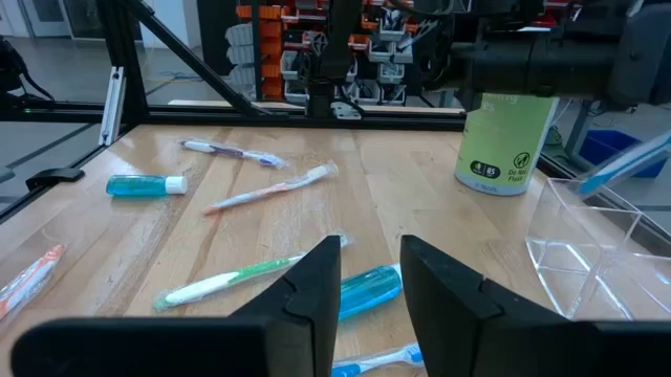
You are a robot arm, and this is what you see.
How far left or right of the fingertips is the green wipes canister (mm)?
right 206 mm

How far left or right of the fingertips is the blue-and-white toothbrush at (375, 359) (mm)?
right 17 mm

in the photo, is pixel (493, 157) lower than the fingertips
no

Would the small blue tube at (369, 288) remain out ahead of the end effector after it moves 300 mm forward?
no

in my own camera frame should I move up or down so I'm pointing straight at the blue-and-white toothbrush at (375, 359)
down

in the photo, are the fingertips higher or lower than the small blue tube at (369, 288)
higher

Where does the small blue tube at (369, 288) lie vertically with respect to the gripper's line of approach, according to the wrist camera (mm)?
down 124 mm

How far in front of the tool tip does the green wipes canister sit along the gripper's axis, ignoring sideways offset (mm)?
338 mm

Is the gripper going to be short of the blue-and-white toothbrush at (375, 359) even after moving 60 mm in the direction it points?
yes

